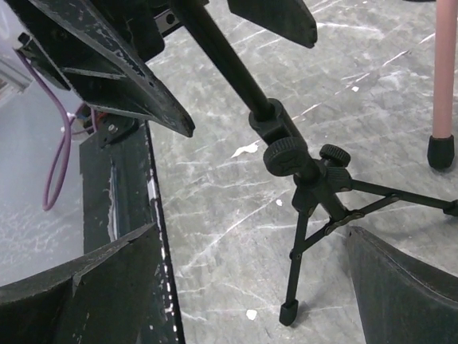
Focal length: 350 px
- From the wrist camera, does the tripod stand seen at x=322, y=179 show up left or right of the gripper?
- right
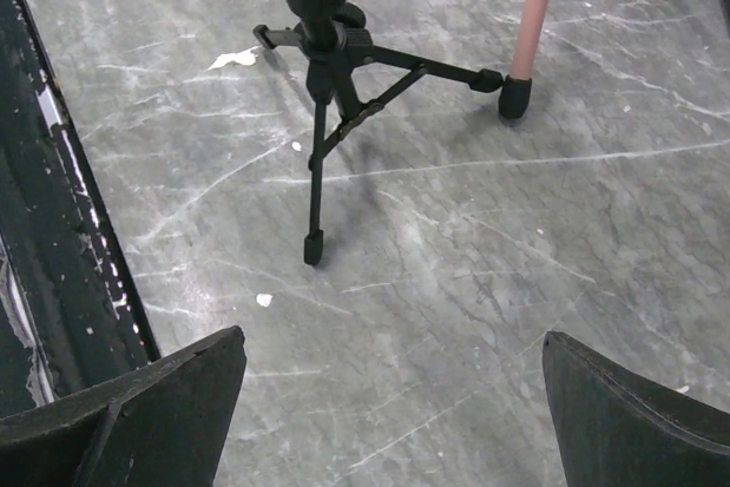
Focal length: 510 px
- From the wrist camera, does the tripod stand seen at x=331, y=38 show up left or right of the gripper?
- left
